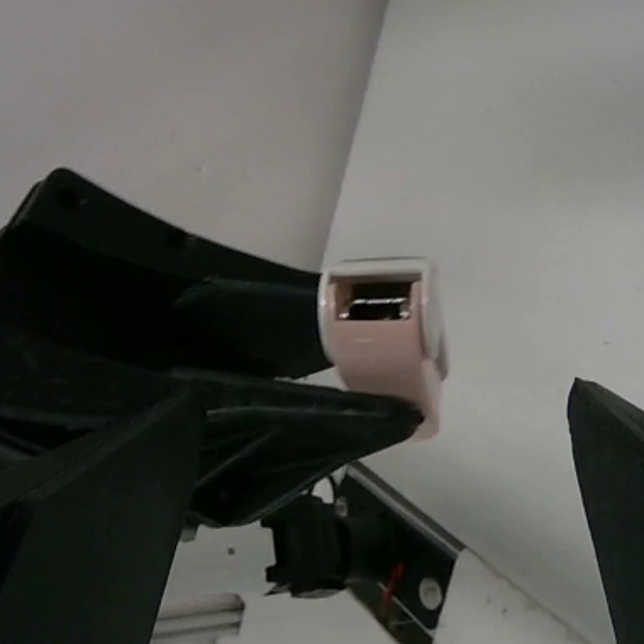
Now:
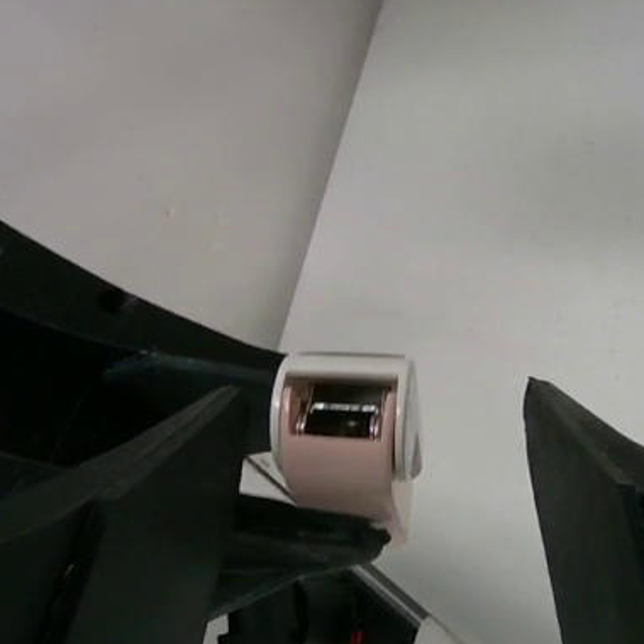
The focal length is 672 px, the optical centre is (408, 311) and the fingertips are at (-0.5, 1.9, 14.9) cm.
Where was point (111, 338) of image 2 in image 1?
[178, 269]
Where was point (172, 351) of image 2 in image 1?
[231, 277]
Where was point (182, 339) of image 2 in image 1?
[238, 267]
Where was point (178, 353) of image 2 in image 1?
[236, 278]
